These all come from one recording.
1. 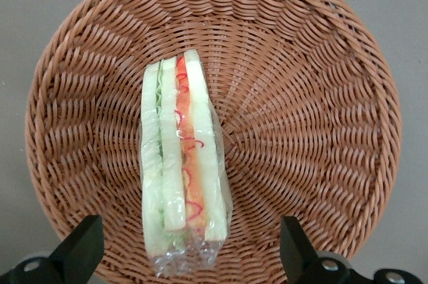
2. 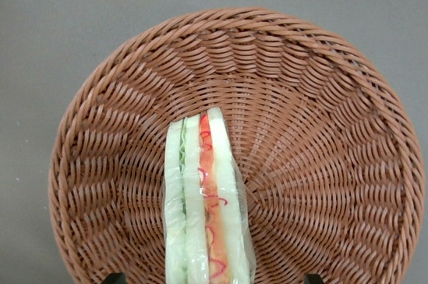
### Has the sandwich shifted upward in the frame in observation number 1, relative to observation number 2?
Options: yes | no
yes

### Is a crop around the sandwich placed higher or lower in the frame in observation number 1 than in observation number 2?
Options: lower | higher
higher

